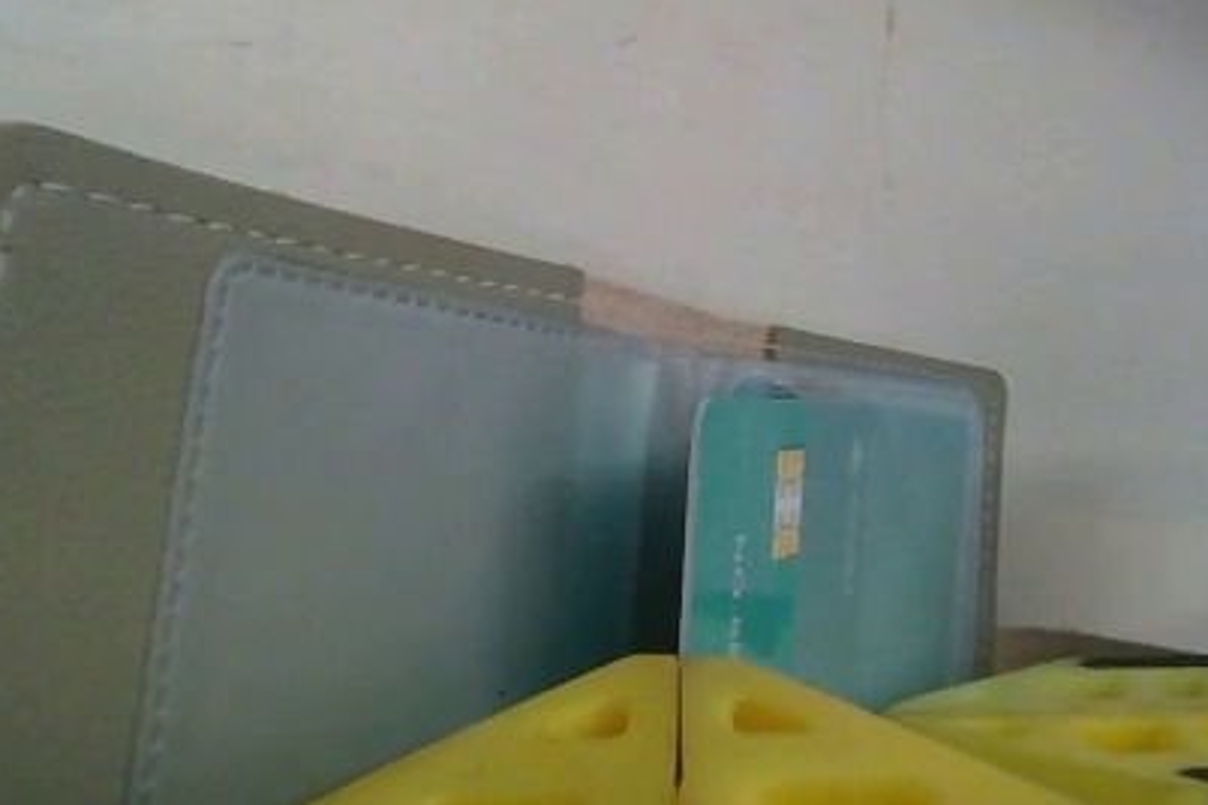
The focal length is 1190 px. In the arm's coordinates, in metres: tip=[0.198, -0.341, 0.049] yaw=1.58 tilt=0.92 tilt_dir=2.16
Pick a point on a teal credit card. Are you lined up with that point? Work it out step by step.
Teal credit card: at (830, 506)
Spot straight below the gripper: (524, 669)
Error right in the image ≈ 0.043 m
Error up in the image ≈ 0.009 m
Image right, in the arm's axes = (cos(yaw), sin(yaw)) = (cos(1.58), sin(1.58)) = (-0.009, 1.000)
Image up, in the arm's axes = (-sin(yaw), cos(yaw)) = (-1.000, -0.009)
Move = error right × image right + error up × image up = 0.043 × (-0.009, 1.000) + 0.009 × (-1.000, -0.009) = (-0.009, 0.043) m
New position = tip + move = (0.198, -0.341) + (-0.009, 0.043) = (0.189, -0.298) m
Distance to move = √((-0.009)² + 0.043²) = 0.044 m
Lined up (within 0.02 m)? 0.044 ≥ 0.02, so no
